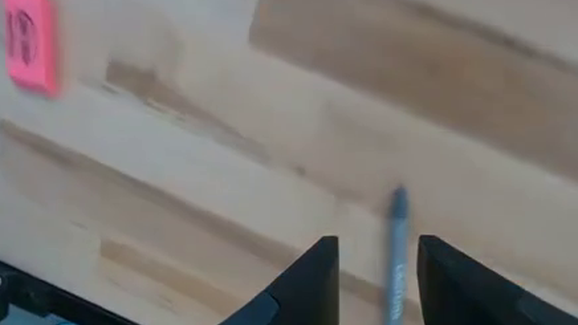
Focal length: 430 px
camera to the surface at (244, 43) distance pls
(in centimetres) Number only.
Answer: 19.7
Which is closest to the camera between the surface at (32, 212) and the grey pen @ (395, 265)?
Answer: grey pen @ (395, 265)
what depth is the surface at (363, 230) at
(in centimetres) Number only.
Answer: 20.7
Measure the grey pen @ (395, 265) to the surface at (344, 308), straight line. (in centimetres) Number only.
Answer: 3.9
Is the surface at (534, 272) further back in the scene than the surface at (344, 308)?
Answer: No.
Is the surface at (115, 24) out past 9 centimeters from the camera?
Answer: Yes.
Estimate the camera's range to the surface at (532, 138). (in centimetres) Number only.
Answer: 17.1
